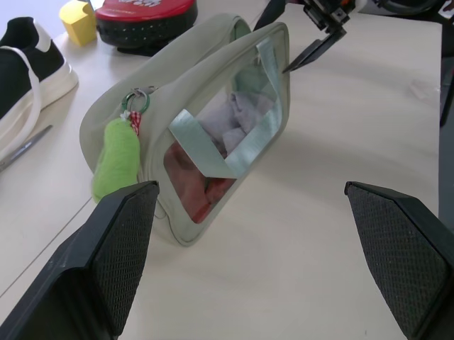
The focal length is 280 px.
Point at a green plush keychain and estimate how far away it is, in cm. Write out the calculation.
Position in the image: (118, 162)
Endpoints: (104, 143), (139, 149)
Apparent size = √((139 - 104)² + (149 - 143)²) = 36 px
True size ≈ 2.4 cm
Distance = focal length × true size / apparent size = 280 × 2.4 / 36 = 18.7 cm
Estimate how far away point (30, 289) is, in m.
0.06
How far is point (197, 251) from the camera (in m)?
0.29
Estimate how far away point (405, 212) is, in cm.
7.0
